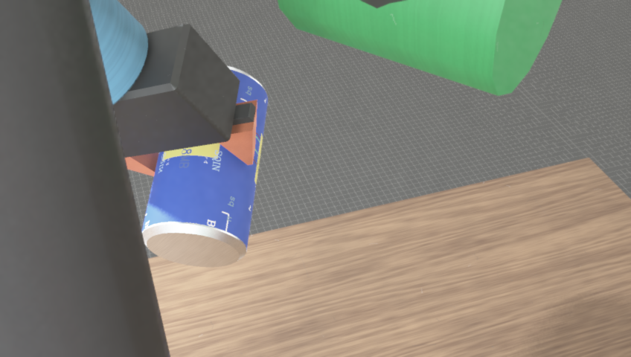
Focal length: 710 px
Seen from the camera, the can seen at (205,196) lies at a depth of 427 millimeters.
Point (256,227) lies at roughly 1589 millimeters from the camera.
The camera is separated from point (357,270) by 636 millimeters.
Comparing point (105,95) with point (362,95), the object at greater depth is point (362,95).
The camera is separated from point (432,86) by 2030 millimeters.
